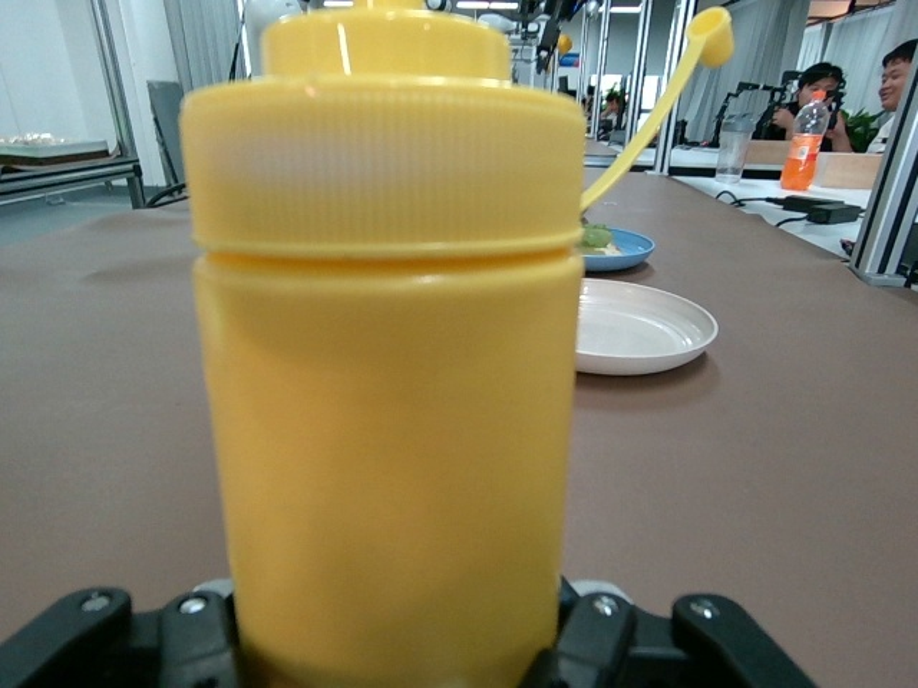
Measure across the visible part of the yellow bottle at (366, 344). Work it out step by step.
True span ≈ 5.4 cm
Opposite edges: (202, 344), (574, 344)
Span in pixels = 574 - 202 = 372 px
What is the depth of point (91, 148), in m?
1.837
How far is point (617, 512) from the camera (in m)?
0.282
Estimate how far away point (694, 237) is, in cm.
90.4
